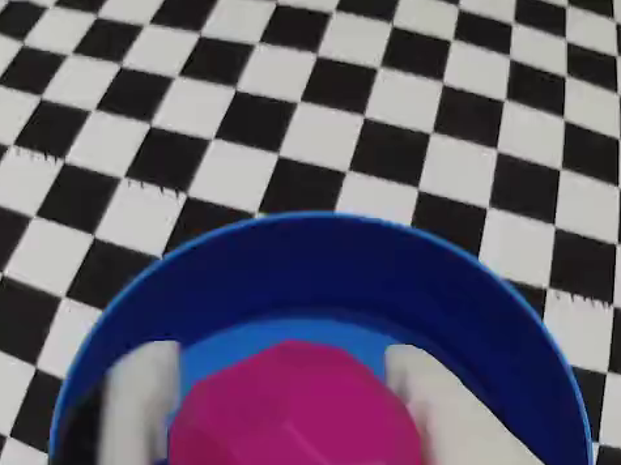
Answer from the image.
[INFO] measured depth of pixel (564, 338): 17.5 centimetres
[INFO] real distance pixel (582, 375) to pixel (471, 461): 10.2 centimetres
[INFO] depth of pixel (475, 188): 19.7 centimetres
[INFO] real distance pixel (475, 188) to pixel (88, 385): 11.9 centimetres
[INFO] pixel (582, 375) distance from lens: 16.9 centimetres
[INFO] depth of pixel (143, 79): 21.6 centimetres
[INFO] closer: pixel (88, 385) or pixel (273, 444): pixel (273, 444)
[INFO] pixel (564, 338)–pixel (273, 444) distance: 11.9 centimetres
